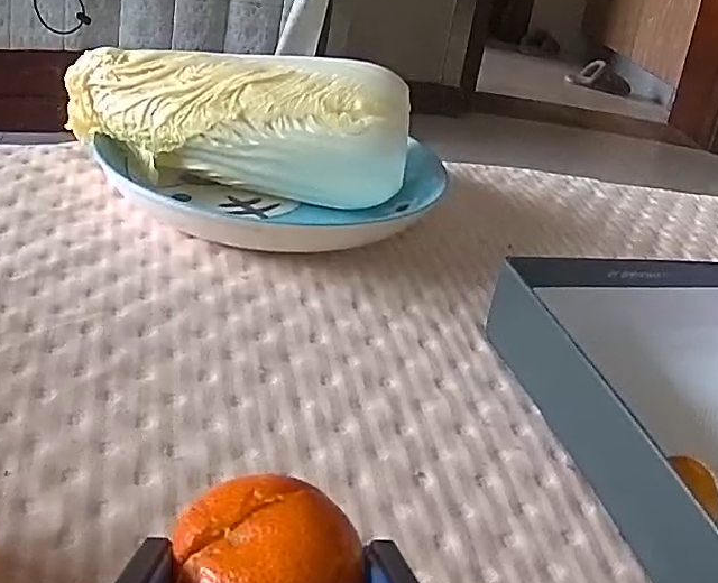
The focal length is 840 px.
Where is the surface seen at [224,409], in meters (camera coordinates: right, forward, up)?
(-0.051, 0.316, -0.045)

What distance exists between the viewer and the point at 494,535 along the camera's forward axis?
283 mm

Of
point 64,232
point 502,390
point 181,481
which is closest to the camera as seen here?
point 181,481

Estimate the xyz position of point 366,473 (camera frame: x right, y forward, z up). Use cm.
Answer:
(0.3, 30.0, -6.6)

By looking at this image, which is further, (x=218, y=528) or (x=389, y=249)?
(x=389, y=249)

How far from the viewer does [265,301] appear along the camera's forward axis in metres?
0.39

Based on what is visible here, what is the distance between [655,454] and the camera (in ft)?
0.89

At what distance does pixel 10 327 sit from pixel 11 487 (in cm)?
9.7

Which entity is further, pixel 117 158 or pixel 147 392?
pixel 117 158

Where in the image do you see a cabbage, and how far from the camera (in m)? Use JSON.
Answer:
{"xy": [240, 122], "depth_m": 0.436}

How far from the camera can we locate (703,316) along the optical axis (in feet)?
1.43

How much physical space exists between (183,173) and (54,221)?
0.08m

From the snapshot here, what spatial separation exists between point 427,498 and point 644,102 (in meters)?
3.05

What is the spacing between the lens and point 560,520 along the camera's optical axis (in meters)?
0.29

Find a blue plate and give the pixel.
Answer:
(386, 212)

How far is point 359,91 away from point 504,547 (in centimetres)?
26.2

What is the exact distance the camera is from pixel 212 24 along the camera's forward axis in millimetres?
1680

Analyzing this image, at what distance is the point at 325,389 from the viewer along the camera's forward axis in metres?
0.34

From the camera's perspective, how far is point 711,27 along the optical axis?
2573 mm
